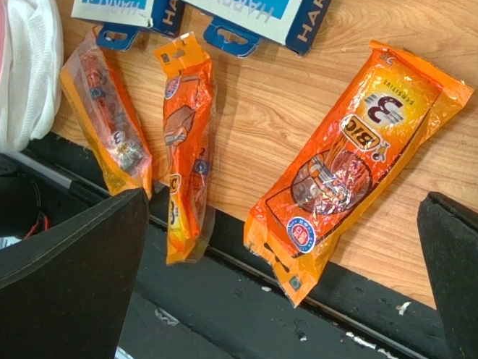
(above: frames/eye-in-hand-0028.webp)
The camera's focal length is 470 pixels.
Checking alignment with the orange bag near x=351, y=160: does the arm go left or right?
Right
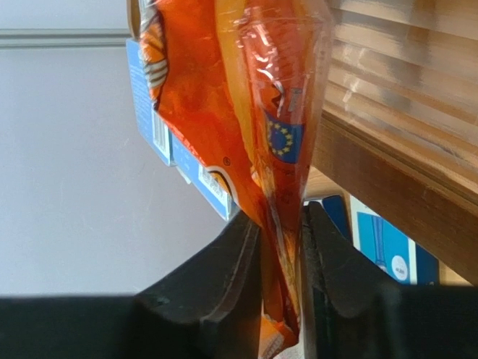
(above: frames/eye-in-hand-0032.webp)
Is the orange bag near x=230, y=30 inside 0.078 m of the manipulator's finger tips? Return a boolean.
True
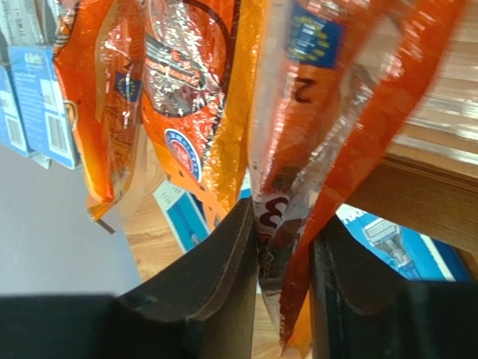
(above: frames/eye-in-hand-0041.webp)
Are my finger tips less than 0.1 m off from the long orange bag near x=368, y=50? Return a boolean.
True
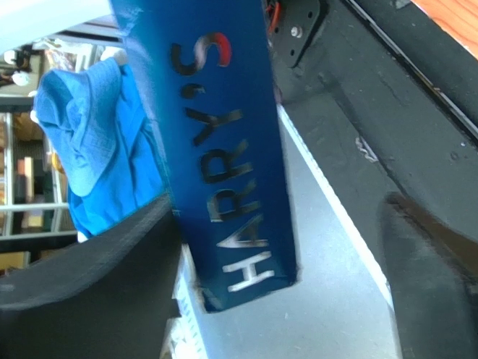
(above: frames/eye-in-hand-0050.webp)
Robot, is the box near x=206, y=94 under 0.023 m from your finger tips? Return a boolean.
False
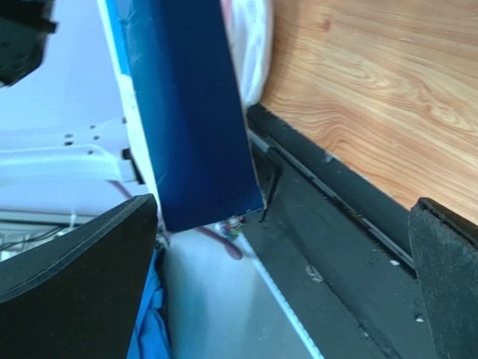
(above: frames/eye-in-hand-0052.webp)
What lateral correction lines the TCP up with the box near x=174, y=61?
Left: 0.03 m
